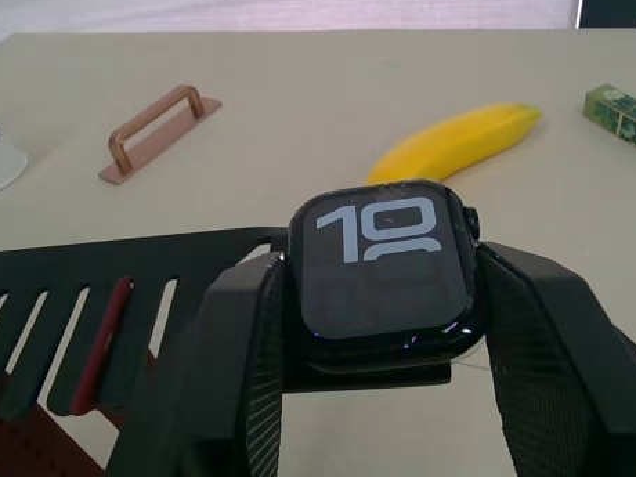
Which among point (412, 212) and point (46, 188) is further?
point (46, 188)

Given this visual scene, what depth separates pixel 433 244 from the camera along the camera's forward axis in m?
0.10

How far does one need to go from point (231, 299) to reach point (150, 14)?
0.84 metres

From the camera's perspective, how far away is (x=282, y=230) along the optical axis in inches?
5.08

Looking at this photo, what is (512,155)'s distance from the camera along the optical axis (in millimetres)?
411

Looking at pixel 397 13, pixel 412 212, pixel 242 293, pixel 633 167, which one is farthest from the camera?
pixel 397 13

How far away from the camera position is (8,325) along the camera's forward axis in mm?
120

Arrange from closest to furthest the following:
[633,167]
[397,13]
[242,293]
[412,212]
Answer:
[242,293], [412,212], [633,167], [397,13]

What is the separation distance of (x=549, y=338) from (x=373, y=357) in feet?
0.10

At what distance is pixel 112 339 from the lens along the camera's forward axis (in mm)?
116

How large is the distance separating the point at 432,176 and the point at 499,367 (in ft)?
1.01

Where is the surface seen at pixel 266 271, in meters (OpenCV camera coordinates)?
(-0.008, 0.005, 0.090)

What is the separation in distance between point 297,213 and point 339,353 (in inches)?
1.29

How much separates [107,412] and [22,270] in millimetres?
43

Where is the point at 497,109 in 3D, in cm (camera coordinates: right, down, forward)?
(13.8, -9.8, 41.4)

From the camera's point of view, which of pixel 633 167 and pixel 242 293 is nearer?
pixel 242 293

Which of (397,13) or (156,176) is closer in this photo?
(156,176)

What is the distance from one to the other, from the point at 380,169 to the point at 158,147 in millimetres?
221

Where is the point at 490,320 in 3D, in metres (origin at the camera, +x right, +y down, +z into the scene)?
(0.029, 0.014, 0.093)

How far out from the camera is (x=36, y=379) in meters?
0.11

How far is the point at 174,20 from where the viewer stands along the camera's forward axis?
79.6 centimetres

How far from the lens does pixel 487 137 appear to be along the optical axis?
1.309 ft

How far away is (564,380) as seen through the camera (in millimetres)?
65
